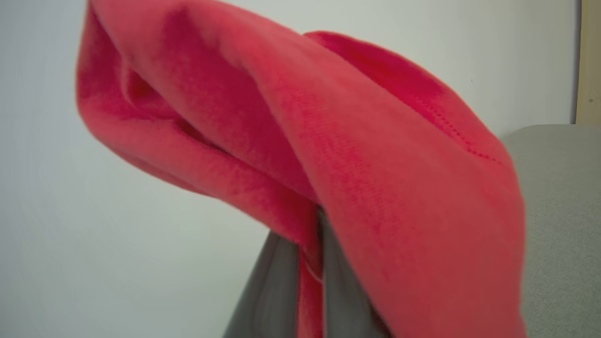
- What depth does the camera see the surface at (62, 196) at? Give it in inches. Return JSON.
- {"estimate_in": 12}
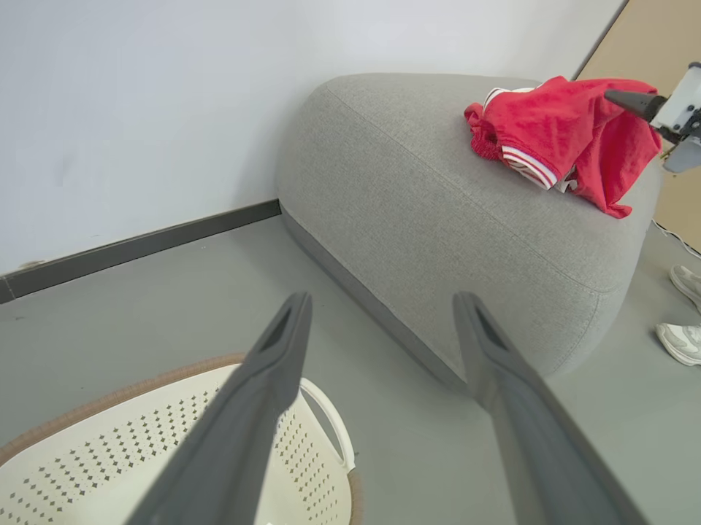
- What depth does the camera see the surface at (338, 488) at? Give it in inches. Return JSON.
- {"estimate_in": 14}
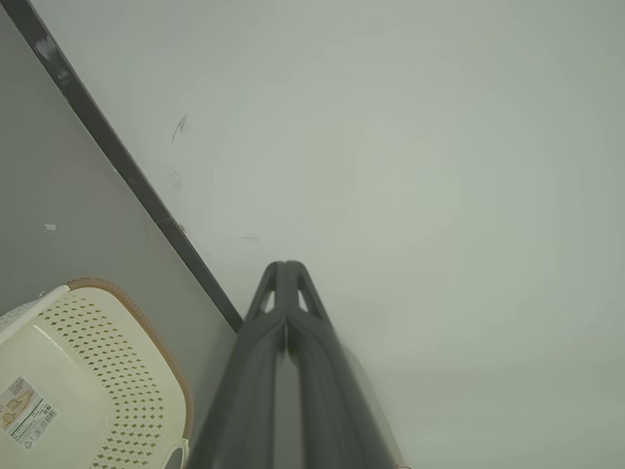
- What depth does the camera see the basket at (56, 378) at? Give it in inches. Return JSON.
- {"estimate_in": 16}
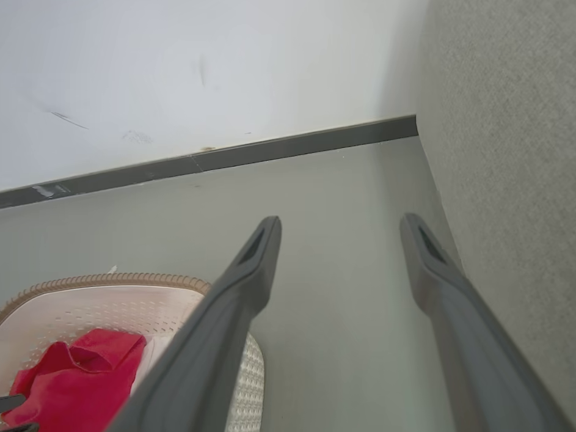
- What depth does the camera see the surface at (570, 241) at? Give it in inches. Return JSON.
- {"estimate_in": 5}
